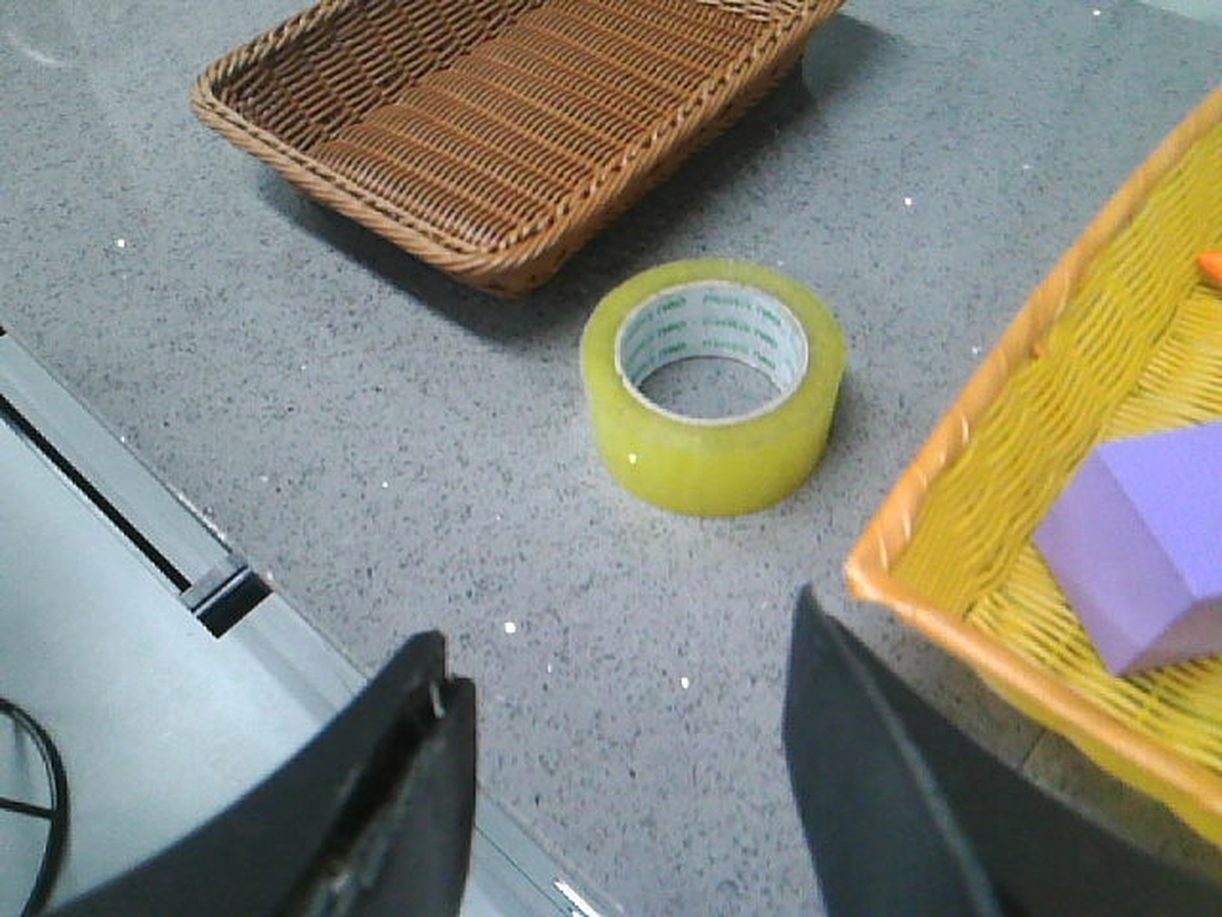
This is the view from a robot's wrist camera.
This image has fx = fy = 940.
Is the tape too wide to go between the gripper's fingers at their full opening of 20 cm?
nope

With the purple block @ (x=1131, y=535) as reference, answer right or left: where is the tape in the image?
left

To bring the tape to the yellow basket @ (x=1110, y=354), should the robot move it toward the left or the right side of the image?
right

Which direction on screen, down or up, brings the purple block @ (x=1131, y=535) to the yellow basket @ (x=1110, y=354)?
up

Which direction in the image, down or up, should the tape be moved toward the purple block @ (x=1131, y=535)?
down

